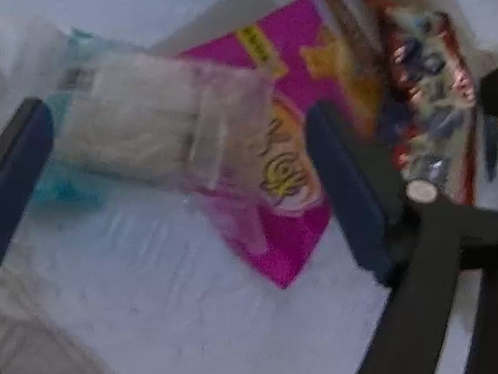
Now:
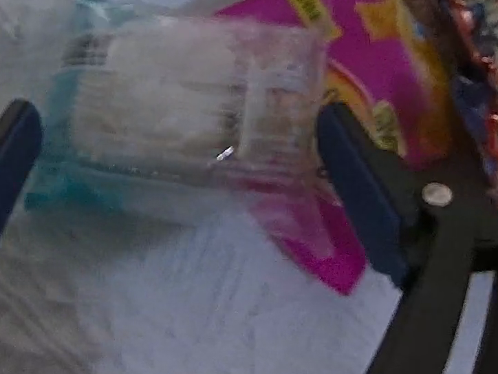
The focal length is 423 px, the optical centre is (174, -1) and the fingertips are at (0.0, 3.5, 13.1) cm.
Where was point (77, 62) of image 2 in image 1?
[69, 87]
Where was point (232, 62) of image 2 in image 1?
[191, 94]
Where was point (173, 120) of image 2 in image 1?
[144, 138]
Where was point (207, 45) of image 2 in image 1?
[173, 80]
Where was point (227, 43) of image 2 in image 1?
[189, 78]
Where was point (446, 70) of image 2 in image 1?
[380, 103]
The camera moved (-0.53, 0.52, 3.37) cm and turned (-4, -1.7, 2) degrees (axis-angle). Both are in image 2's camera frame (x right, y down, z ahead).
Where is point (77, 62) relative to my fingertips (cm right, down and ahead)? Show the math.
Match in image 1: (69, 87)
Lens distortion: small
Without the rotation = (69, 87) rotated by (4, 1.7, -2) degrees = (86, 59)
Disparity in x = 86 - 77 = 9 px, too small to triangulate
Estimated depth ≈ 11.5 cm
Right of the camera = (x - centre x) × depth / focal length = (77 - 174) × 11.5 / 423 = -2.6 cm
Down from the camera = (y - centre y) × depth / focal length = (62 - (-1)) × 11.5 / 423 = 1.7 cm
Offset = (right, down, depth) - fingertips = (-2.6, 1.7, 11.5) - (0.0, 3.5, 13.1) = (-2.6, -1.8, -1.6) cm
Between the fingers? no
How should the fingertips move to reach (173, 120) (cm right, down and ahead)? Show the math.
Match in image 1: (144, 138)
Lens distortion: too large to triangulate
Estimated depth ≈ 10.6 cm
Right of the camera = (x - centre x) × depth / focal length = (173 - 174) × 10.6 / 423 = 0.0 cm
Down from the camera = (y - centre y) × depth / focal length = (120 - (-1)) × 10.6 / 423 = 3.0 cm
Offset = (right, down, depth) - fingertips = (0.0, 3.0, 10.6) - (0.0, 3.5, 13.1) = (0.0, -0.5, -2.5) cm
Between the fingers? yes
